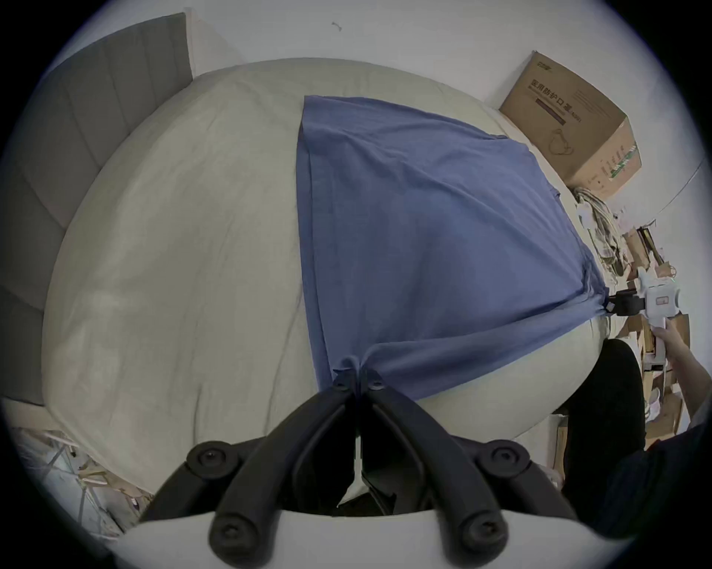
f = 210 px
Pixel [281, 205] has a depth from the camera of 18.8 cm.
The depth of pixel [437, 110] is 38.0 cm.
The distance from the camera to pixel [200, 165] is 19.3 cm.
